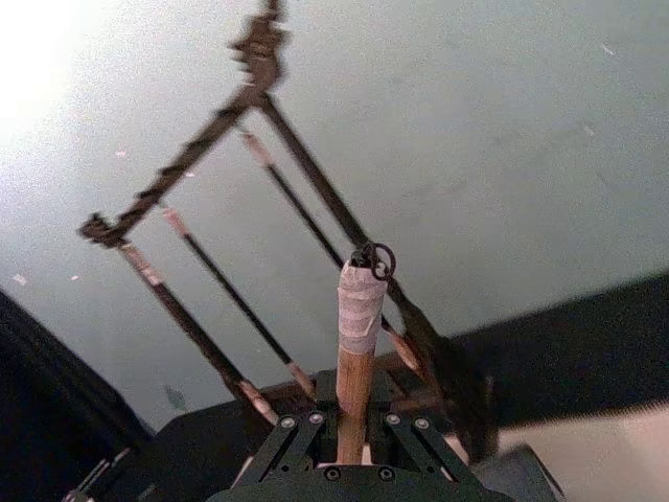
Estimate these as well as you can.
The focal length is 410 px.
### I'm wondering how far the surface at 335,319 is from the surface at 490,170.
I get 29.7 cm.

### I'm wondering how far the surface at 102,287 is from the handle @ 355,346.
I get 79.3 cm.

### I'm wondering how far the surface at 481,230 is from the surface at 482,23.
I get 19.6 cm.

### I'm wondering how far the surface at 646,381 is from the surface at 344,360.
I get 29.1 cm.

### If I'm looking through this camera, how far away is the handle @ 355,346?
It's roughly 13.0 cm from the lens.

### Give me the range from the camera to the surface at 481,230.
43.5 cm, roughly.

